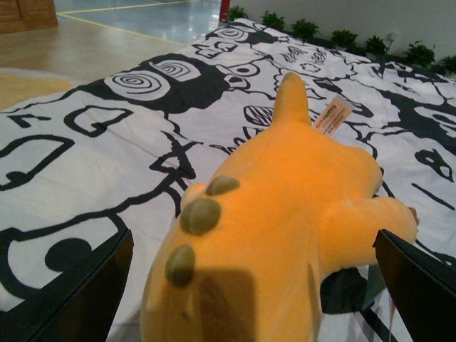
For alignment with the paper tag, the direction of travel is right.
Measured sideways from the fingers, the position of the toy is 1 inch to the right.
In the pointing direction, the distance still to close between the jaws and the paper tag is 7 inches.
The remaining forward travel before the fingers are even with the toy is 2 inches.
